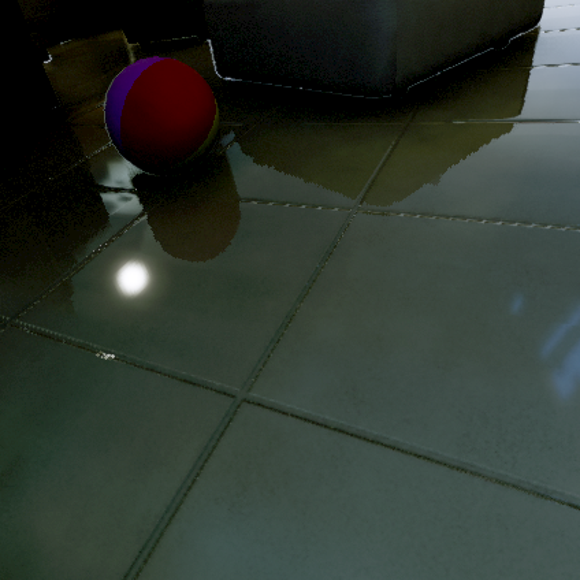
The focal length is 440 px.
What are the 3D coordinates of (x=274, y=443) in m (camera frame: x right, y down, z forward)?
(-0.02, 0.18, 0.53)

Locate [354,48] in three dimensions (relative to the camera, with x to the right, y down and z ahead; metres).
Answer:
(0.19, -0.71, 1.28)

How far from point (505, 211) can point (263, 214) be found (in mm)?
479

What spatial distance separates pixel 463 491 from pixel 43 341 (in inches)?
26.2

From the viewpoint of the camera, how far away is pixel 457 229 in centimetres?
82

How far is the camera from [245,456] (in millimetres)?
520

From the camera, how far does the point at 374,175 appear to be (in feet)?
3.39

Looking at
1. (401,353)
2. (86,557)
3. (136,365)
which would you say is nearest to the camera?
(86,557)

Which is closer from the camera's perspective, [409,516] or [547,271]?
[409,516]

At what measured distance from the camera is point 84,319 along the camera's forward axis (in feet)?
2.49

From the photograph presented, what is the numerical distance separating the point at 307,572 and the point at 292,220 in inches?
25.6

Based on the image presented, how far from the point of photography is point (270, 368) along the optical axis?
0.62 metres

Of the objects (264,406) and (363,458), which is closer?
(363,458)

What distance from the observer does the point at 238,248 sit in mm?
871

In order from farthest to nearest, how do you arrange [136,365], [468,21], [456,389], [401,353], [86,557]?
[468,21] > [136,365] > [401,353] > [456,389] > [86,557]

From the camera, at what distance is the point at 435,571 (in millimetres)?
412

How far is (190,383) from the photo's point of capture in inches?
24.2

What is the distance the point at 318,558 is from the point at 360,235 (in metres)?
0.56

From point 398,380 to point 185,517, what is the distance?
300 mm

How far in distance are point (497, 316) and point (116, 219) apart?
33.6 inches

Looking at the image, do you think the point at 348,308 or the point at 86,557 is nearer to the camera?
the point at 86,557

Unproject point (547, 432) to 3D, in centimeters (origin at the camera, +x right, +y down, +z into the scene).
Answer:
(28, 15, 50)

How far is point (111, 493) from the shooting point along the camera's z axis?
0.50 meters
